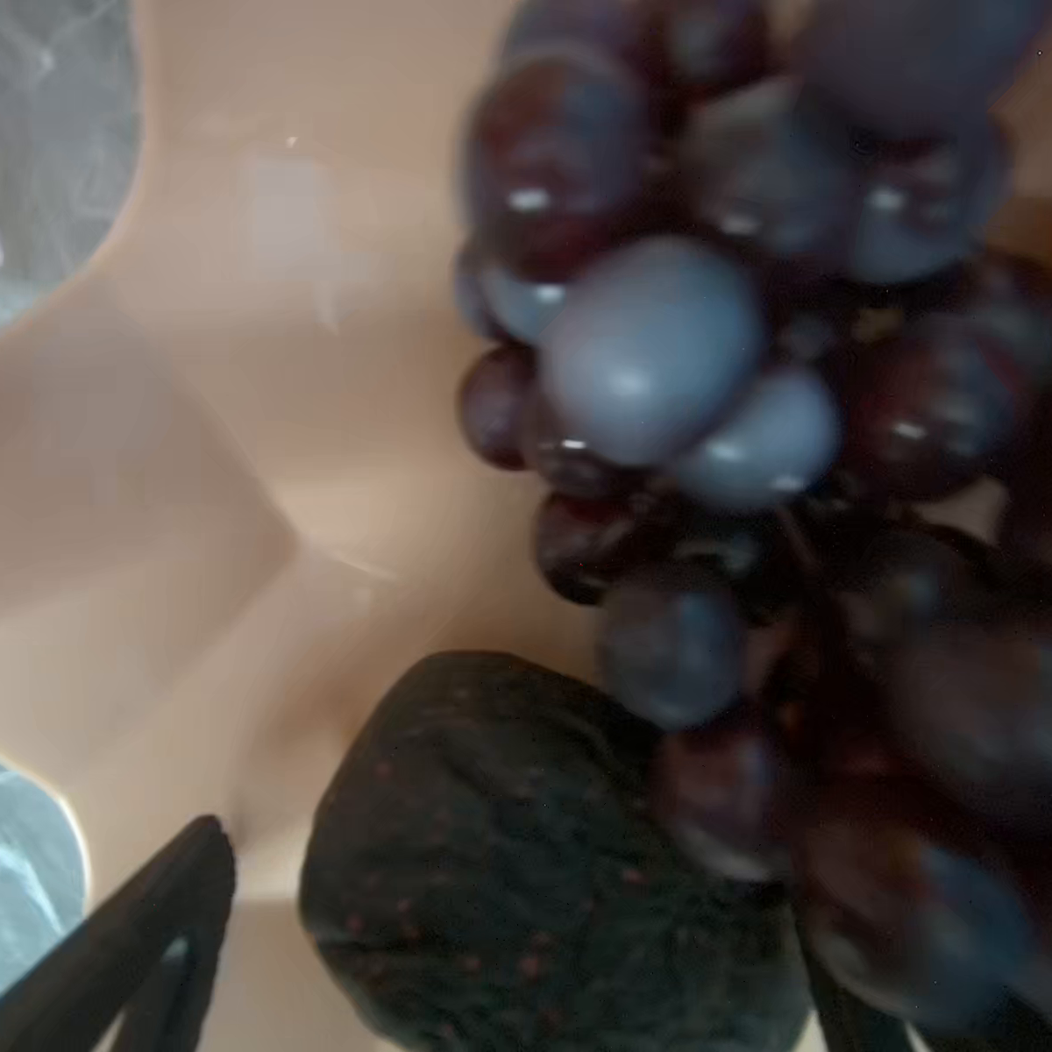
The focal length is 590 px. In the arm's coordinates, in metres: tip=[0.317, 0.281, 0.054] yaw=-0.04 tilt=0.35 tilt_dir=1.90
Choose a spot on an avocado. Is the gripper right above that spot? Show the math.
Avocado: at (517, 865)
Where the gripper would land: (523, 850)
Gap right in the image ≈ 0.001 m
Gap up in the image ≈ 0.014 m, after correcting for the viewing angle (in raw pixels, the point is below the landing spot)
Image right, in the arm's axes = (cos(yaw), sin(yaw)) = (cos(-0.04), sin(-0.04)) = (0.999, -0.040)
Image up, in the arm's axes = (-sin(yaw), cos(yaw)) = (0.040, 0.999)
Move = gap right * image right + gap up * image up = 0.001 * (0.999, -0.040) + 0.014 * (0.040, 0.999) = (0.002, 0.014) m
New position = tip + move = (0.317, 0.281) + (0.002, 0.014) = (0.319, 0.295) m
Length of the move = sqrt(0.002^2 + 0.014^2) = 0.014 m
Lined up (within 0.02 m)? 0.014 < 0.02, so yes
